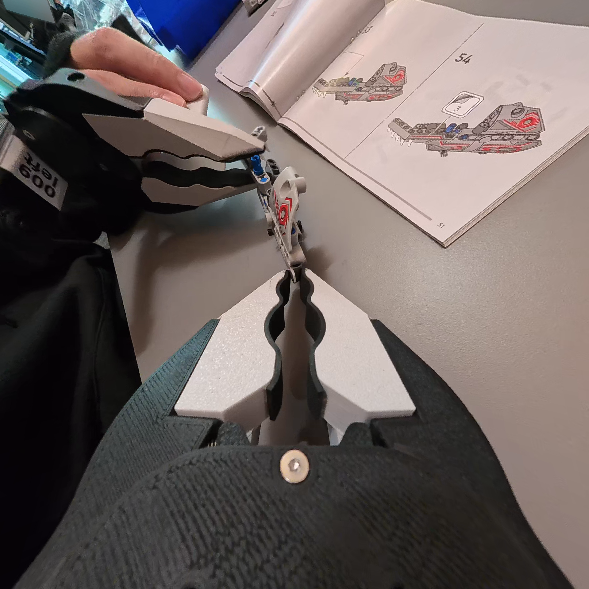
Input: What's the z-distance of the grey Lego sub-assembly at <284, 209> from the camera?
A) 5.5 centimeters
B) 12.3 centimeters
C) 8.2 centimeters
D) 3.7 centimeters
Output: B) 12.3 centimeters
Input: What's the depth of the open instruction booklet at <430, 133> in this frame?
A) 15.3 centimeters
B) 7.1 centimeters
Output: A) 15.3 centimeters
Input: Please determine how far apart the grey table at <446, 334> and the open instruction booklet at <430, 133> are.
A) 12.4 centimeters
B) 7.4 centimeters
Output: A) 12.4 centimeters
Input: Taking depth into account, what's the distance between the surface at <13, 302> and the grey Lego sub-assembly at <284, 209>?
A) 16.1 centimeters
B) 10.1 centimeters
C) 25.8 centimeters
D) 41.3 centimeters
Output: C) 25.8 centimeters
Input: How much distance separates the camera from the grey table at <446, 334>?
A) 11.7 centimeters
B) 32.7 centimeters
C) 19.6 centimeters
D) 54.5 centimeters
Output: A) 11.7 centimeters
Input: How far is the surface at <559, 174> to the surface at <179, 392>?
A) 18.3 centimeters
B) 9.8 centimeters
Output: A) 18.3 centimeters
